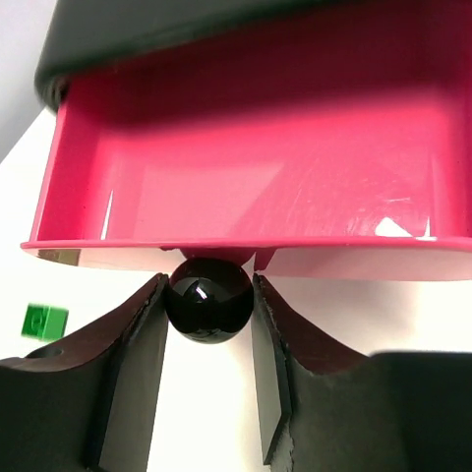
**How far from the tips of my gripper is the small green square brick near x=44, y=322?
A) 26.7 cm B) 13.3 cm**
A)

